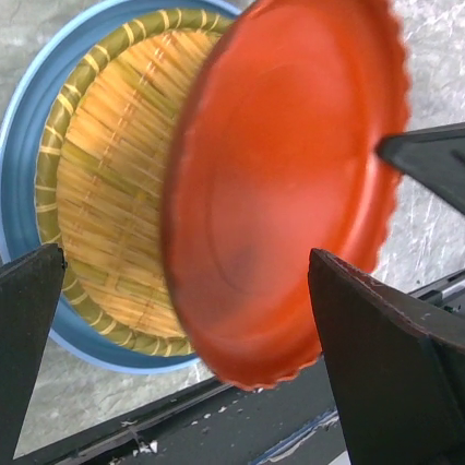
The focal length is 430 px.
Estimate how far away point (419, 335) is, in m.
0.075
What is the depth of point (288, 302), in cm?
20.9
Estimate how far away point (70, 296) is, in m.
0.183
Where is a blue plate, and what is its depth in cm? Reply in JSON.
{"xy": [54, 63], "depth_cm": 17.3}
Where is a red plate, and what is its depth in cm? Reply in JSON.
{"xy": [276, 176], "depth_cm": 18.4}
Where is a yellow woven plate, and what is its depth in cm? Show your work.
Position in the image: (111, 120)
Opposite edges: (105, 335), (142, 16)
Size in pixels = √((142 - 105)² + (335 - 16)²) = 321 px
True size ≈ 14.3 cm
Distance from the camera = focal length × true size / size in pixels = 430 × 14.3 / 321 = 19.2 cm
